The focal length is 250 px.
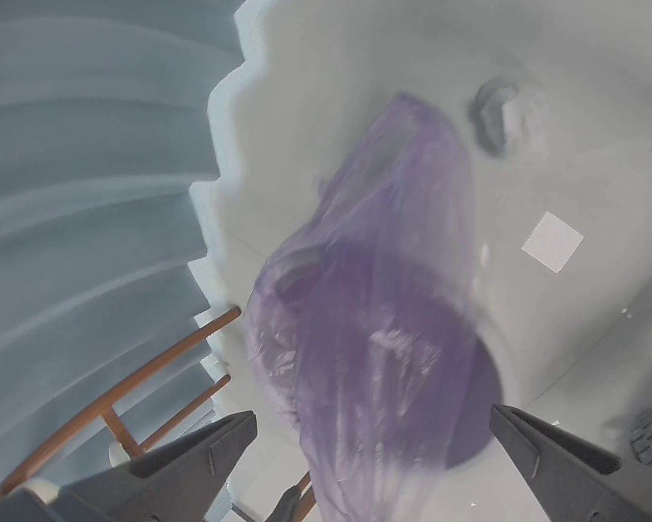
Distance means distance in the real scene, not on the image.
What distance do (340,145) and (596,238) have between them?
38.7 centimetres

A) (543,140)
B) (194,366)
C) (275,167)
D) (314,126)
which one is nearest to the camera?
(543,140)

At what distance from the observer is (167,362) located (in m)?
0.459

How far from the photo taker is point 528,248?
0.269 meters

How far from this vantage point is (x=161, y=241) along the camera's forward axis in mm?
492

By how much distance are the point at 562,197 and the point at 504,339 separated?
0.223m

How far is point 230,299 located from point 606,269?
0.767 metres

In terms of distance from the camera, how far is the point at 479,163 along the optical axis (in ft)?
0.925

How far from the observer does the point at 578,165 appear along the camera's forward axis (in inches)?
8.21

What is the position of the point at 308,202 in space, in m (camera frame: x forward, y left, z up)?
(0.439, 0.031, 0.101)

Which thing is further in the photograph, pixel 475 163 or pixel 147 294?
pixel 147 294

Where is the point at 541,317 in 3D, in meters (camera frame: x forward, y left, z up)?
(0.273, -0.306, -0.074)

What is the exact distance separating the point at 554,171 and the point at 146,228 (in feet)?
2.245

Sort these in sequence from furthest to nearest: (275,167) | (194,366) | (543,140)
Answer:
1. (194,366)
2. (275,167)
3. (543,140)

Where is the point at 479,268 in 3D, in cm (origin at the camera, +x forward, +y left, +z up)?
(31.3, -21.4, -0.6)

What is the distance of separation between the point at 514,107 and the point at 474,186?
0.124 meters

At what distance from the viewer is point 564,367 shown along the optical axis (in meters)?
0.259

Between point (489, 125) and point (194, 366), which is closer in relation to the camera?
point (489, 125)

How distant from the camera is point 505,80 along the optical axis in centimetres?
23.4

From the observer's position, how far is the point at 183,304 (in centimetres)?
59.7

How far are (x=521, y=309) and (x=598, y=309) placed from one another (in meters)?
0.118

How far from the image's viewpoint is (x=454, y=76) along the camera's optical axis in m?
0.268

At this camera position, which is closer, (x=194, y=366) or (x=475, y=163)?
(x=475, y=163)
